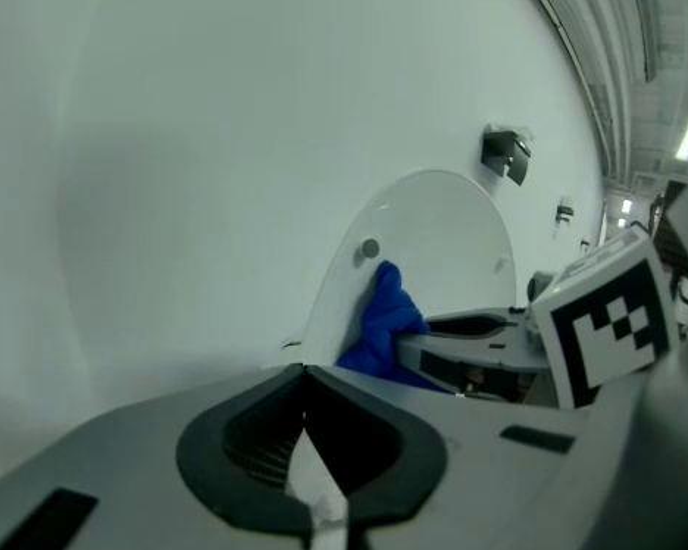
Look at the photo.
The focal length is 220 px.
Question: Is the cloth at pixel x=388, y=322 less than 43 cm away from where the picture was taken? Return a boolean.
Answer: true

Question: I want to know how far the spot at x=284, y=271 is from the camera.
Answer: 44.5 cm

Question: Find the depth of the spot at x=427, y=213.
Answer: 21.0 cm

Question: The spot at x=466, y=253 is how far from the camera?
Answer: 25.7 cm

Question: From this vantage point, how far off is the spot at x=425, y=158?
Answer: 52.1 cm

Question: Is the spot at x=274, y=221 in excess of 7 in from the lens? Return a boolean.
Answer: true

